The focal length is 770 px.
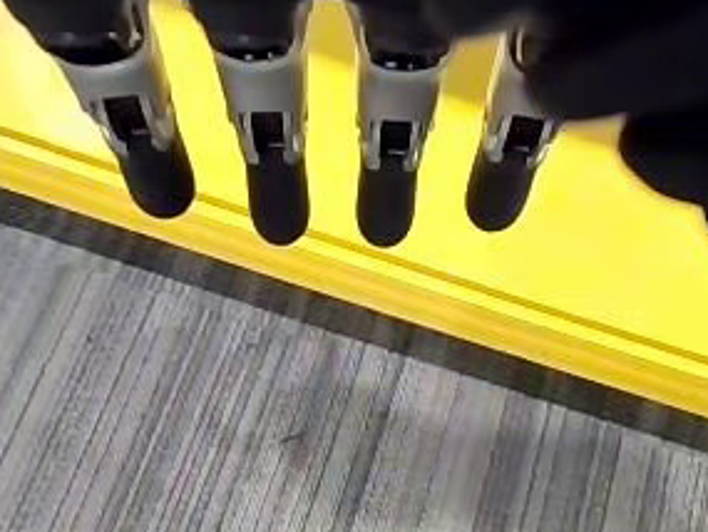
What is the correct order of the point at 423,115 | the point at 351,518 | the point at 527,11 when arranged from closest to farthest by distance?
the point at 527,11 < the point at 423,115 < the point at 351,518

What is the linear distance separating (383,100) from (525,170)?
31mm

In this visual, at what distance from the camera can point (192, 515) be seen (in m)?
0.59

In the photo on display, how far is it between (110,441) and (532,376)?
36.0 centimetres

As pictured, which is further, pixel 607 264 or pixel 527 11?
pixel 607 264

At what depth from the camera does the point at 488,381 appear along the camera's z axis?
65.8 cm

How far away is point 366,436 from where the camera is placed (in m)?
0.63

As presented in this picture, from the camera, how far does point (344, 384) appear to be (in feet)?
2.13

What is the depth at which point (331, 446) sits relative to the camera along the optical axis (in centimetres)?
62.4

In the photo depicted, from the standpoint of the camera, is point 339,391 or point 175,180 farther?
point 339,391

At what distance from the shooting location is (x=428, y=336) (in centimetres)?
67.1

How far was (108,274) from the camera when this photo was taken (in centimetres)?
67.7

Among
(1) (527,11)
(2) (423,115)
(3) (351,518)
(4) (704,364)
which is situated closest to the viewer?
(1) (527,11)

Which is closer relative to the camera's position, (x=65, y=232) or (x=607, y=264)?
(x=607, y=264)

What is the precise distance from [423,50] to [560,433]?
1.907 feet

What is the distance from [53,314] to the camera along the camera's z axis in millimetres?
659

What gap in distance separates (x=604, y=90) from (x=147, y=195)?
0.374 ft

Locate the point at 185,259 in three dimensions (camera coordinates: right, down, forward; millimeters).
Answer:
(-148, -4, 686)

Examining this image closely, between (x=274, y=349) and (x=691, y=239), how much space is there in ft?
1.09

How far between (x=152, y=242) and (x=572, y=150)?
36.4 centimetres

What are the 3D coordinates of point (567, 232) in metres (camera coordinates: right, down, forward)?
(0.134, -0.020, 0.499)

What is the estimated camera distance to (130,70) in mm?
119

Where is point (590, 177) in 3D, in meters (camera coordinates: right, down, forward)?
(0.152, -0.055, 0.517)
